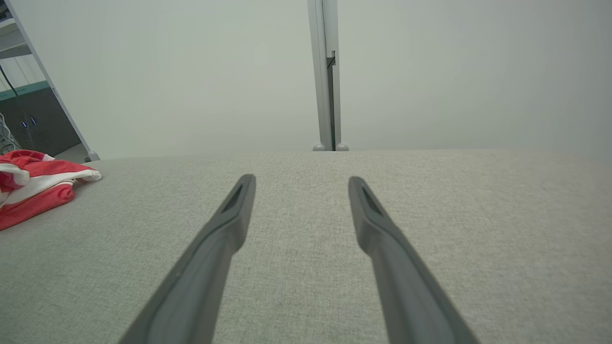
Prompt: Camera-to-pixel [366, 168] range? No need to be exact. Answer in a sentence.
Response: Relative to the camera, pixel [366, 168] sits at a depth of 343 millimeters.

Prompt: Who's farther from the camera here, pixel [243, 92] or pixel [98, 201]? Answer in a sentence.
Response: In terms of distance to the camera, between pixel [243, 92] and pixel [98, 201] the larger belongs to pixel [243, 92].

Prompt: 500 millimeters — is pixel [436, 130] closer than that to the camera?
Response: no

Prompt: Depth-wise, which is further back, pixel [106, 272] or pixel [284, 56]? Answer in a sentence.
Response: Seen from the camera, of pixel [106, 272] and pixel [284, 56] the further one is pixel [284, 56].

